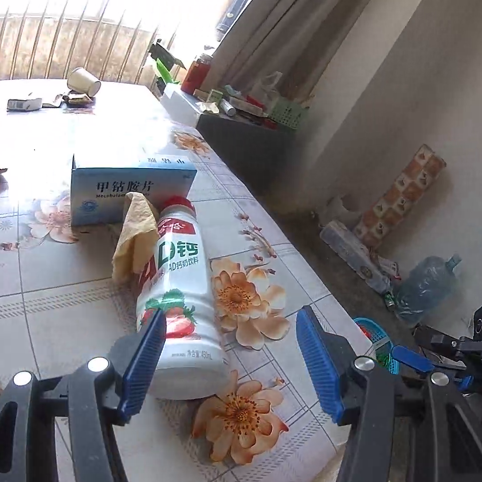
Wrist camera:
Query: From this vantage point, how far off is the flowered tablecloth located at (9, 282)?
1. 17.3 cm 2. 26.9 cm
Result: 1. 17.3 cm
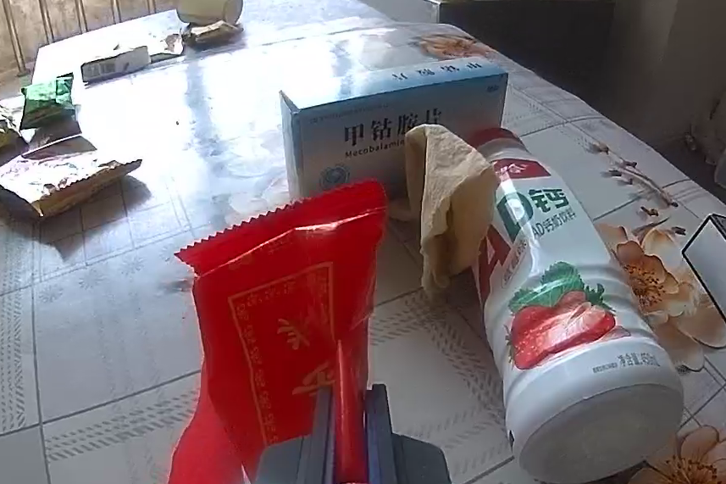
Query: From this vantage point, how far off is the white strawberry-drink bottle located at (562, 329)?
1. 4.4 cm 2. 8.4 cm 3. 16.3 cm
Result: 3. 16.3 cm
